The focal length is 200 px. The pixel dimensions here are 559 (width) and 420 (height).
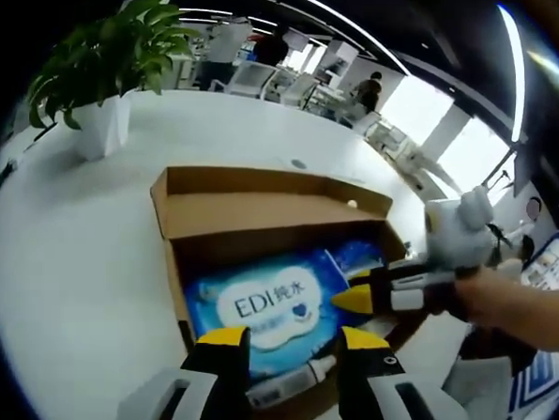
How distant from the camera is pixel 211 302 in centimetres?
16.1

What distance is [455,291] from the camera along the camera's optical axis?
10.8cm

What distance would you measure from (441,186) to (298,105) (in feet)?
6.839

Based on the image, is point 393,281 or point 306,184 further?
point 306,184

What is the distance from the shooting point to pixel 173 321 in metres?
0.160

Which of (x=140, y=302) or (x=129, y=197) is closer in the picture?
(x=140, y=302)

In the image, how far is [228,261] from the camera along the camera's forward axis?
18.2cm

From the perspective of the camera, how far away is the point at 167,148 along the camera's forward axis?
355mm

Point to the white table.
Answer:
[68,243]

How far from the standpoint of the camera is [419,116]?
11.883ft

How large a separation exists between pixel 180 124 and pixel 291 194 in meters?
0.359

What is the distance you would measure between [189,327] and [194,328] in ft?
0.139

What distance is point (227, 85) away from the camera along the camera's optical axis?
167.6 centimetres

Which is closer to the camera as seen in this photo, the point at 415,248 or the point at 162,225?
the point at 162,225

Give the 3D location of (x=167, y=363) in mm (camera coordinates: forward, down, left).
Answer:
(126, 142, 115)

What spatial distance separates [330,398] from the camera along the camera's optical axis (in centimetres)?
13.7

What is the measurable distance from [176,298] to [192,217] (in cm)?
9.0

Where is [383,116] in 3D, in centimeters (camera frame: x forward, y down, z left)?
(442.2, -264.6, -271.2)
